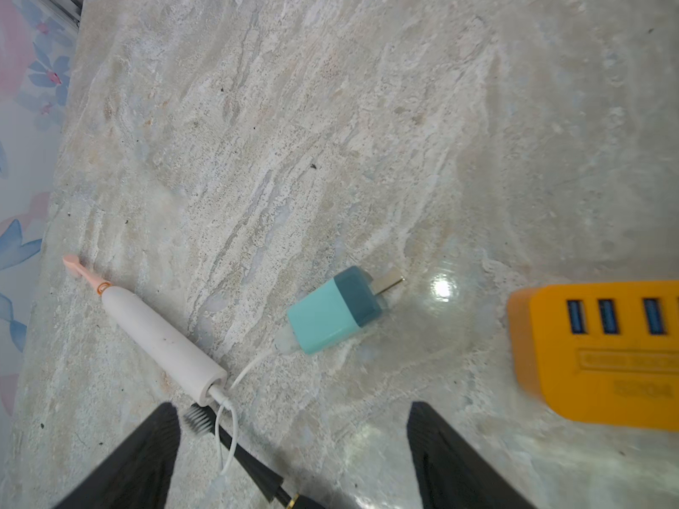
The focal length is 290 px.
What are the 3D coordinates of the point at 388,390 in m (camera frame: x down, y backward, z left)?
(0.073, -0.168, -0.026)

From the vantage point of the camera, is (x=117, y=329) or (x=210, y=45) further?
(x=210, y=45)

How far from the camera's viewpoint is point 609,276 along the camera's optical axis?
15.4cm

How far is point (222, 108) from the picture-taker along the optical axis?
234mm

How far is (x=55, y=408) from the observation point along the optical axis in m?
0.233

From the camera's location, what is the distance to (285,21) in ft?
0.757

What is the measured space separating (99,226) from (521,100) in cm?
35.3

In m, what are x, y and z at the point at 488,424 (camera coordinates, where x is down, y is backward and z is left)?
(0.079, -0.154, -0.072)

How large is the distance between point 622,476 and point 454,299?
0.091 meters

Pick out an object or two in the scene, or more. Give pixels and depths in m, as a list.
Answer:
- orange power strip (621,352): 0.123 m
- marble floor (304,132): 0.209 m
- white toothbrush (163,339): 0.187 m
- teal plug (331,313): 0.142 m
- black brush (243,458): 0.167 m

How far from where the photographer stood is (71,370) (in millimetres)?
235

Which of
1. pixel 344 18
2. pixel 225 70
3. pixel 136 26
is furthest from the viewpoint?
pixel 136 26

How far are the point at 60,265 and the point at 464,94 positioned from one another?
39.0cm

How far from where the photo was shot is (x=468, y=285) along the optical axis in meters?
0.166

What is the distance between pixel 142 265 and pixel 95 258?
67 millimetres

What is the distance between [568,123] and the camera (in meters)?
0.169

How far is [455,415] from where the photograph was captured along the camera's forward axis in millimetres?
158

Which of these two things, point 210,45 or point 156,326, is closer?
point 156,326
